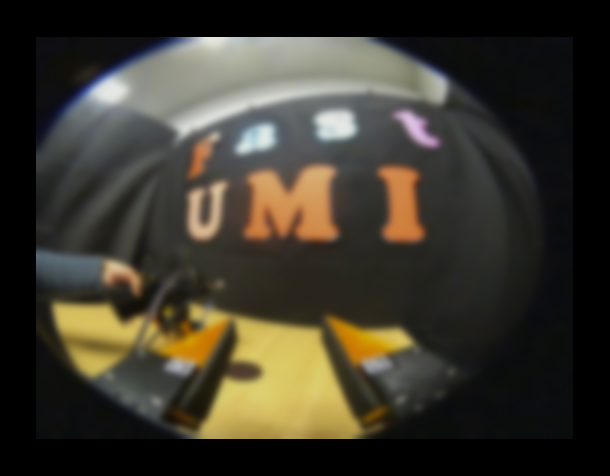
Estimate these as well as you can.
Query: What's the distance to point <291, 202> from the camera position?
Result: The depth is 650 millimetres.
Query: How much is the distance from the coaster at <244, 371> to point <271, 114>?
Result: I get 1183 millimetres.
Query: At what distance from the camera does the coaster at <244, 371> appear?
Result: 287 millimetres, roughly.
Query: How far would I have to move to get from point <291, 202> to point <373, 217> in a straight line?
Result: The distance is about 300 millimetres.
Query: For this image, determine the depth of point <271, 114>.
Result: Point <271, 114> sits about 731 millimetres away.
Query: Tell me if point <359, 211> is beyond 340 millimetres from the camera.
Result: yes
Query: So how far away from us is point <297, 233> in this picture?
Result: Point <297, 233> sits about 639 millimetres away.
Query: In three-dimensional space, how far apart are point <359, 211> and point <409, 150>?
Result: I get 377 millimetres.
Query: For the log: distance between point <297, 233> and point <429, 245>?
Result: Looks like 484 millimetres.
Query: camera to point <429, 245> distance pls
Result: Close to 515 millimetres.
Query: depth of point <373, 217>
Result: 576 millimetres.
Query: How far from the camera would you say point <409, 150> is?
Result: About 543 millimetres.
